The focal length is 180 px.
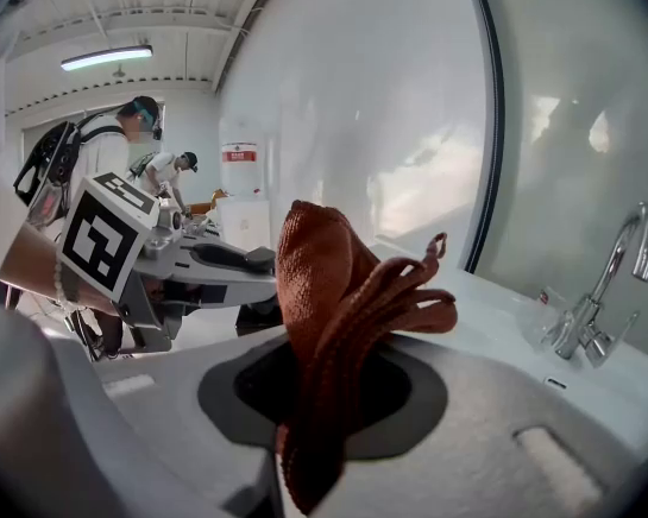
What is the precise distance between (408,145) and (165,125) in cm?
404.4

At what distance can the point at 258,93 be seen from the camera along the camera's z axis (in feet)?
3.159

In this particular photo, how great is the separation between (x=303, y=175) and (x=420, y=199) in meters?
0.532

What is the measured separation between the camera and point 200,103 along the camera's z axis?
217.6 cm

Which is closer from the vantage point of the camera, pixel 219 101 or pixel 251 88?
pixel 251 88

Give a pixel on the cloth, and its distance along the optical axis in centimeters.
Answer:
[335,295], 8.5 centimeters

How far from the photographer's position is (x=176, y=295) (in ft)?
0.380

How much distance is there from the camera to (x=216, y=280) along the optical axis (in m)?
0.123

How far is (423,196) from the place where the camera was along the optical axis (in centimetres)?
37.1

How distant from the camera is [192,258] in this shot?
127mm

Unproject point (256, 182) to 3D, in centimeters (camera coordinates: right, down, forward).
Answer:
(-41.0, -45.7, 97.6)

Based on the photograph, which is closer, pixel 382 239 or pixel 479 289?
pixel 479 289

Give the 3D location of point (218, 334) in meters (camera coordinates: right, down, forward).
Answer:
(-0.159, 0.119, 0.244)

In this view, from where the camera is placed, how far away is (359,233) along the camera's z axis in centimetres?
55.7

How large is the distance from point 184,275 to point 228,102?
2948 mm

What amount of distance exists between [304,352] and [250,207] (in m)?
1.048

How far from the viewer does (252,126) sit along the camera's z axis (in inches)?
32.91

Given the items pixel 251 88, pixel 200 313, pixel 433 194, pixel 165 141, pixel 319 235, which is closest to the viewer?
pixel 319 235
